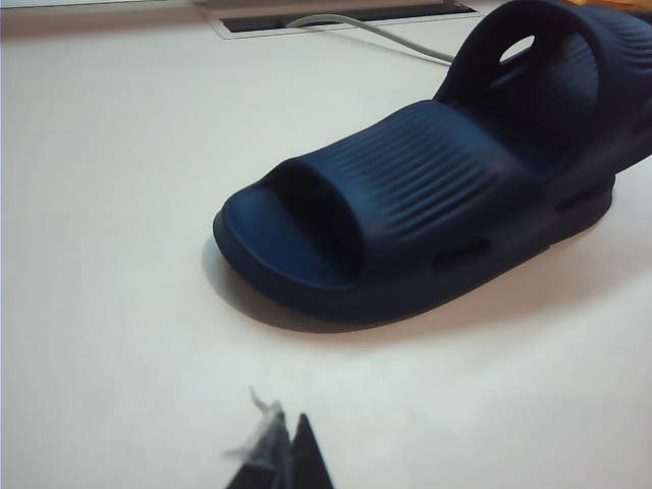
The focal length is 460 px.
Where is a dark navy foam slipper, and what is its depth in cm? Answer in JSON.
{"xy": [381, 224], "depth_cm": 21.7}
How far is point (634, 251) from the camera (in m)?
0.297
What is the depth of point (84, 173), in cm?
31.2
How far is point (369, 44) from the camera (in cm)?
53.9
